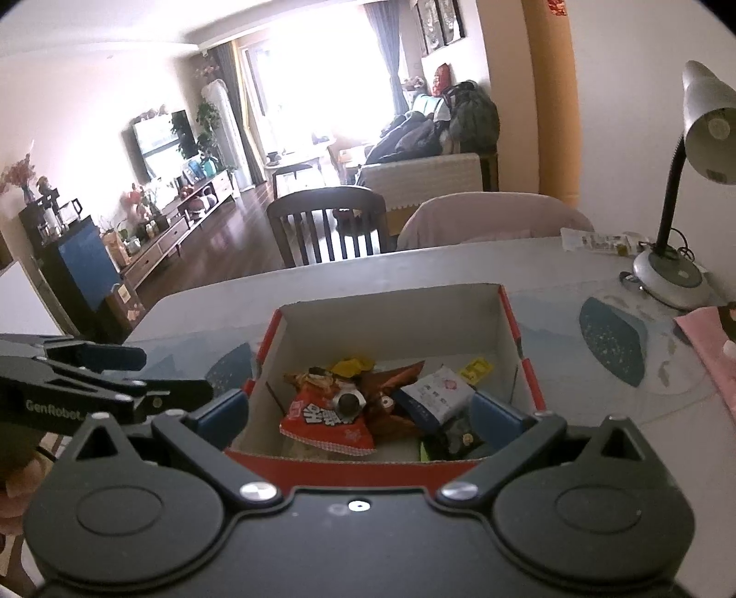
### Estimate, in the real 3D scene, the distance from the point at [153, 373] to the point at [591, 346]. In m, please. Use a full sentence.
The straight-line distance between the point at [153, 373] and the point at [591, 346] is 0.72 metres.

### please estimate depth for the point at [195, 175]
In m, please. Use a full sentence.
Along the camera's viewing axis, the point at [195, 175] is 3.76 metres out.

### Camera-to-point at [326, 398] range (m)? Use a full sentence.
The z-distance from the camera to the point at [326, 398] is 0.35 metres.

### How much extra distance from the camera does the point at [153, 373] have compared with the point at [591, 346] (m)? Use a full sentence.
Subtracting the depth of the point at [591, 346] from that of the point at [153, 373] gives 0.14 metres.

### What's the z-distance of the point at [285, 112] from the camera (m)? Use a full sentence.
The point at [285, 112] is at a depth of 4.18 metres.

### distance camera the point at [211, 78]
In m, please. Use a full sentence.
Relative to the camera, the point at [211, 78] sits at a depth of 3.62 metres.

